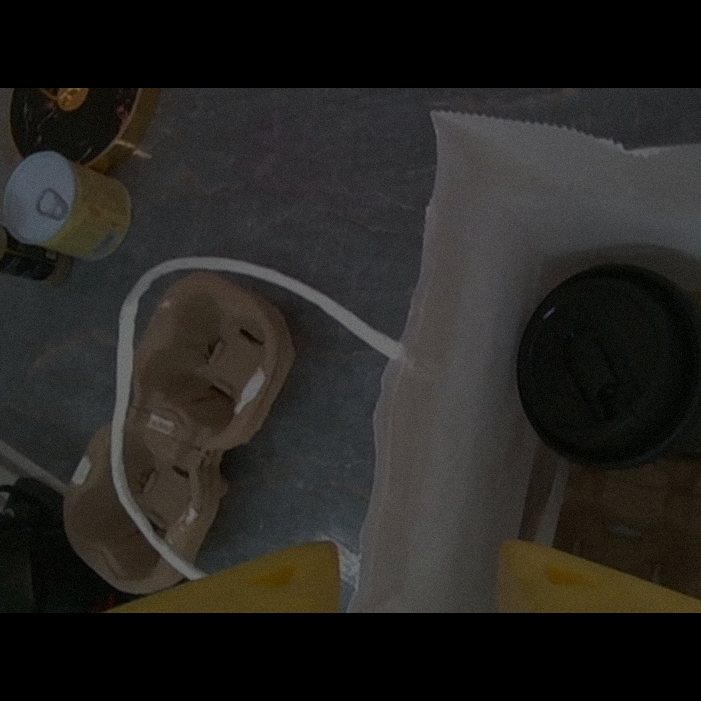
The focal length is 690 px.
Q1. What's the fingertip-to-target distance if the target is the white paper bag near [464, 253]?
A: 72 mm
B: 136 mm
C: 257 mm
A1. B

